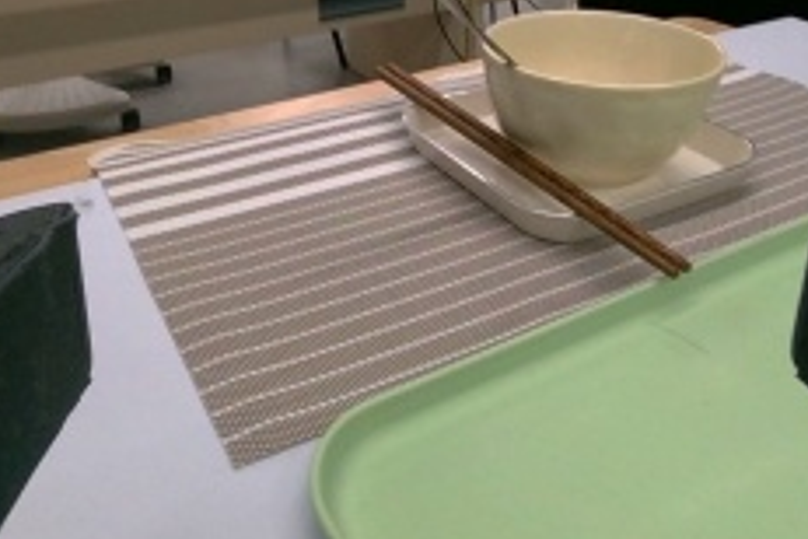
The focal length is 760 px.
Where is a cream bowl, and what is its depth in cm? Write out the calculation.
Position in the image: (603, 89)
Edges: (491, 99), (708, 99)
Size in pixels = 708 - 491 = 217 px
Real size ≈ 10.0 cm
Distance from the camera = focal length * real size / size in pixels = 760 * 10.0 / 217 = 35.0 cm
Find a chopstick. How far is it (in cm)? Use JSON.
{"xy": [449, 113], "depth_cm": 42.0}
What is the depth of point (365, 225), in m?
0.363
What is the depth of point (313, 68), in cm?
225.1
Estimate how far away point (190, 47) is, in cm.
148.1
